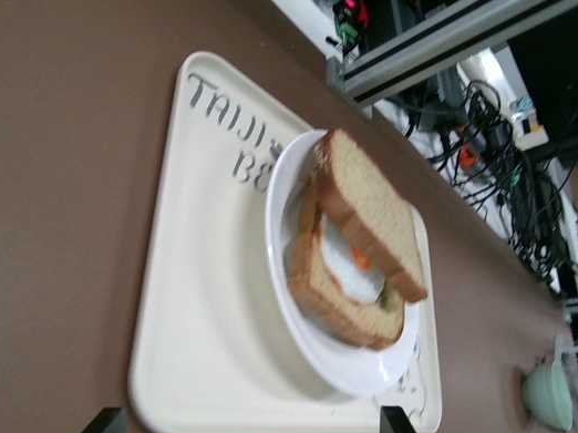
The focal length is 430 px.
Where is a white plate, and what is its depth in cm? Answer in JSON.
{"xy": [360, 372], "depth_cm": 35.8}
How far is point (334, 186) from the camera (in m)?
0.31
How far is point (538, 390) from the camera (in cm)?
76.2
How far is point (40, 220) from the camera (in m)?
0.21
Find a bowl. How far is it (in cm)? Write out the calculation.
Location: (545, 389)
Opposite edges: (526, 405), (569, 393)
Apparent size = sqrt((569 - 526)^2 + (405 - 393)^2) = 45 px
Physical size: about 7.7 cm
Depth = focal length * physical size / apparent size = 430 * 7.7 / 45 = 73.6 cm
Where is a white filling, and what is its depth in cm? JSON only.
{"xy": [362, 284], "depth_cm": 35.5}
